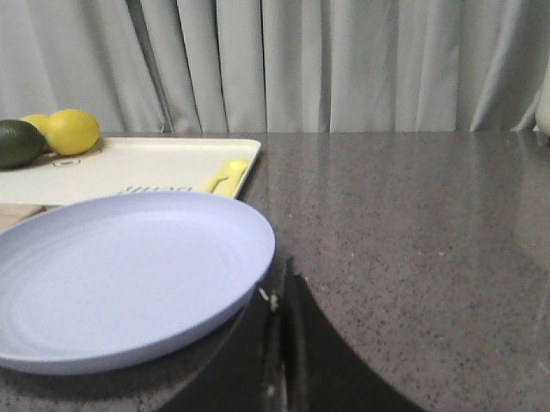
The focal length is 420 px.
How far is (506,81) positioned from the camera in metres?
0.677

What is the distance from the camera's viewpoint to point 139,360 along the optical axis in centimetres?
22.4

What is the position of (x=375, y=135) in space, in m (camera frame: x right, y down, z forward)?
(0.172, -0.102, 0.711)

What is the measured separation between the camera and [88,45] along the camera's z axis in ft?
2.410

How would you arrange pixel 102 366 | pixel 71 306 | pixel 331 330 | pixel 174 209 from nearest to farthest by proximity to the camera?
pixel 331 330, pixel 102 366, pixel 71 306, pixel 174 209

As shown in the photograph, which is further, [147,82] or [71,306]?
[147,82]

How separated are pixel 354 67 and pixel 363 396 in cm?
68.6

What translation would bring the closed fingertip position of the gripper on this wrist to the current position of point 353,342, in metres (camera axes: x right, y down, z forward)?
(0.046, 0.057, 0.141)

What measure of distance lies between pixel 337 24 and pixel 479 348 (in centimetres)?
55.0

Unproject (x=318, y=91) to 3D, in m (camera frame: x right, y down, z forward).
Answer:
(0.080, -0.181, 0.732)

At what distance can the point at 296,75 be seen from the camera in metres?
0.735

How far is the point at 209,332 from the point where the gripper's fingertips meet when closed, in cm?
14.3

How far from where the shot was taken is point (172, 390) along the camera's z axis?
0.759 feet

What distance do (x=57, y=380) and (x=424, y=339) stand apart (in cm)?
21.5

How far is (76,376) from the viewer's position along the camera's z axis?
0.797 feet

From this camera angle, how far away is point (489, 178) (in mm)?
511

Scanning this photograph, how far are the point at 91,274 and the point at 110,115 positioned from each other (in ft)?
1.706

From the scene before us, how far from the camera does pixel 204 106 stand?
76.7cm

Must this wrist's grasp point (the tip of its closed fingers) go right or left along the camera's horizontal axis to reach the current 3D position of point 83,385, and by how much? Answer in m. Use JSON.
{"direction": "left", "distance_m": 0.108}

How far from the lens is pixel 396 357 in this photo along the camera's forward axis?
246mm

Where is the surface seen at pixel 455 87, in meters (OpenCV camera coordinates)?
(0.295, -0.175, 0.685)

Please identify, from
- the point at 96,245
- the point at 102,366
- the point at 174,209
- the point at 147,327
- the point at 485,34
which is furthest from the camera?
the point at 485,34

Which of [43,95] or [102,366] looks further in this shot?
[43,95]

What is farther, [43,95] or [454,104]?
[43,95]

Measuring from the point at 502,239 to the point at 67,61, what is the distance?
2.398 ft

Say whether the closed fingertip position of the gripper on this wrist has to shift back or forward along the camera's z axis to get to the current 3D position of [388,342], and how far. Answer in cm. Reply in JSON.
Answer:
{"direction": "forward", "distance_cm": 14.2}

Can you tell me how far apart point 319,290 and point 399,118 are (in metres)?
0.502
